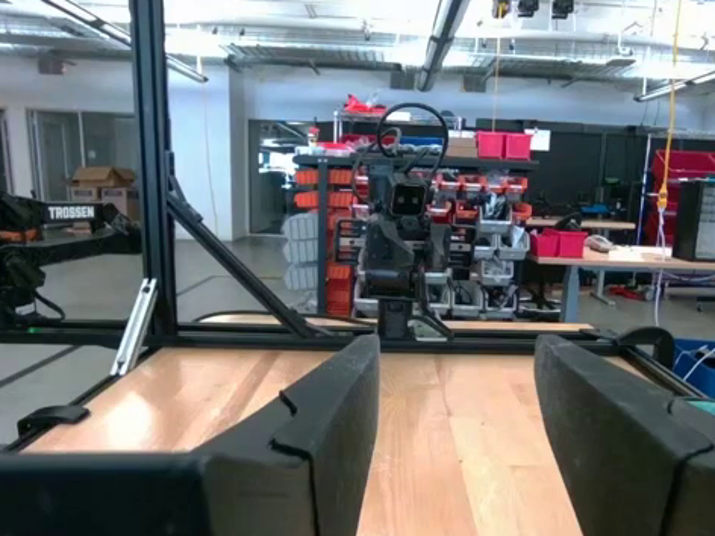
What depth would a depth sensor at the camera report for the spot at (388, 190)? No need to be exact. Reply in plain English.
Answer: About 65 cm.
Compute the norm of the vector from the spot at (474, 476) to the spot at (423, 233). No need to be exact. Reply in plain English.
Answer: Estimated: 30 cm.
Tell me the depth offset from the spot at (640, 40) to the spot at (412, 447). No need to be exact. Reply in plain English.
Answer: Roughly -350 cm.
